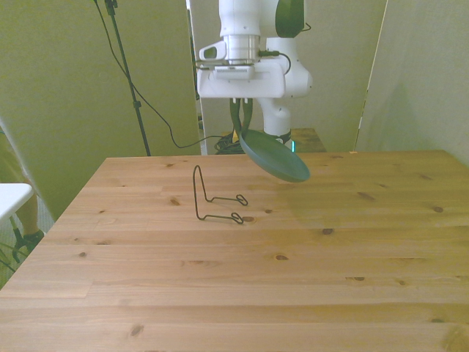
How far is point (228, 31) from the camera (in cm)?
58.4
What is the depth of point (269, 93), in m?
0.626
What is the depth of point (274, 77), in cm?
61.2
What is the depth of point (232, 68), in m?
0.629
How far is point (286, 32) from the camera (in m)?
0.643
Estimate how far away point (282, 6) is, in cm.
61.2
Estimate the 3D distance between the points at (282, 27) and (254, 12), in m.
0.086
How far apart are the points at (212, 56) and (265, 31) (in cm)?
14.3
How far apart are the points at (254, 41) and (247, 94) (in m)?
0.107
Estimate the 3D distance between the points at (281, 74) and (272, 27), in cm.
12.2
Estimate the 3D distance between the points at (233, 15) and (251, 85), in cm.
14.0
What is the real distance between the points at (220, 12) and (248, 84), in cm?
15.2
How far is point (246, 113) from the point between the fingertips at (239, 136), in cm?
5.9
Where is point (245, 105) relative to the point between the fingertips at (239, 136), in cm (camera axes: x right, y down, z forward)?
1.1, -6.6, -4.0
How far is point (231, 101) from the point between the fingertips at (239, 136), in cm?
8.6
